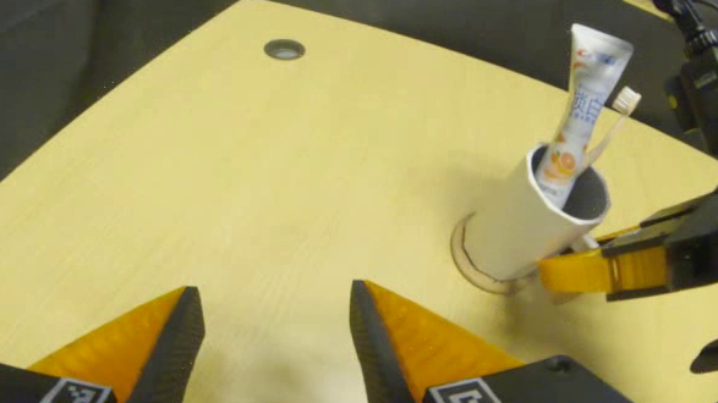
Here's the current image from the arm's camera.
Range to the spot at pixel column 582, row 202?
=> Roughly 12in from the viewpoint.
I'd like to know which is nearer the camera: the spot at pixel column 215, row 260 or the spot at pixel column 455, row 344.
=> The nearer one is the spot at pixel column 455, row 344.
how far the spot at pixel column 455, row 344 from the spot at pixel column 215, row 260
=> Roughly 9in in a straight line.
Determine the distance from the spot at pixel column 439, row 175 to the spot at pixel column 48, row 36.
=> Just about 33in.
